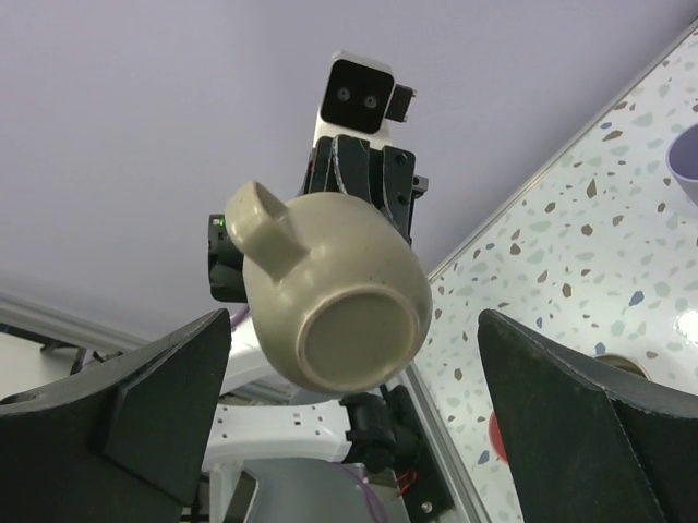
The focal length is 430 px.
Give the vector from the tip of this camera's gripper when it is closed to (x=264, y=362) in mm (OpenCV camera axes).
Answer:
(-82, 66, 233)

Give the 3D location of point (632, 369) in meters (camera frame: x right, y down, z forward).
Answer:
(0.267, 0.099, 0.414)

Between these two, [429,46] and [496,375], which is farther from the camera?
[429,46]

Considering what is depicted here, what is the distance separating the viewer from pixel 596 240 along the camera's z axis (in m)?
0.575

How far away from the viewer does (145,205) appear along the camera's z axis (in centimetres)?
61.5

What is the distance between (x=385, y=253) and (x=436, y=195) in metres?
0.618

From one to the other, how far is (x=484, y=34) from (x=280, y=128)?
30.7 centimetres

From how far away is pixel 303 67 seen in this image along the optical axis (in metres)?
0.550

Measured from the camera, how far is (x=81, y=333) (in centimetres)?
70.7

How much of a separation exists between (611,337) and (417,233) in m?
0.354

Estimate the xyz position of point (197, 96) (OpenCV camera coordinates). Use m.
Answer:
(-0.204, -0.219, 0.543)

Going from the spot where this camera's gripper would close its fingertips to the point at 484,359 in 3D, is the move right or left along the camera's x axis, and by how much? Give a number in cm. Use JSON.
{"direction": "right", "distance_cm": 4.4}

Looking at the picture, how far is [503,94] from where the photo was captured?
0.641m

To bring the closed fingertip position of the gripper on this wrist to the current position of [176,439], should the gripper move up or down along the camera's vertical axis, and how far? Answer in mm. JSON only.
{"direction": "down", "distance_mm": 25}

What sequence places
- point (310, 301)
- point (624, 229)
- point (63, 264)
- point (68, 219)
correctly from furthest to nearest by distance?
1. point (63, 264)
2. point (68, 219)
3. point (624, 229)
4. point (310, 301)

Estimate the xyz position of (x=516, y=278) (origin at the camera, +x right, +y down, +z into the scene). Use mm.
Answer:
(238, 15, 642)

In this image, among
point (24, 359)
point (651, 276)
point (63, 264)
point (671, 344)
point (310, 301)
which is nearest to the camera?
point (310, 301)

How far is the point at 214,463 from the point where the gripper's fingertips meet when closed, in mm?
435

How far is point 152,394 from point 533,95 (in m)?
0.708

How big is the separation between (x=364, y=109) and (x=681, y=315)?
0.427 m

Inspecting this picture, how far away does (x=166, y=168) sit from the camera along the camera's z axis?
1.936ft

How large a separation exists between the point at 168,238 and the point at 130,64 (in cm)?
24.7

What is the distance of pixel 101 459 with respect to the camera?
2.97 inches

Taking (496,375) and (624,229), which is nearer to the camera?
(496,375)

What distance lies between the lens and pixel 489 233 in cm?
71.8

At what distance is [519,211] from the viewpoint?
691 millimetres

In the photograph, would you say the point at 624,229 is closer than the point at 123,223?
Yes
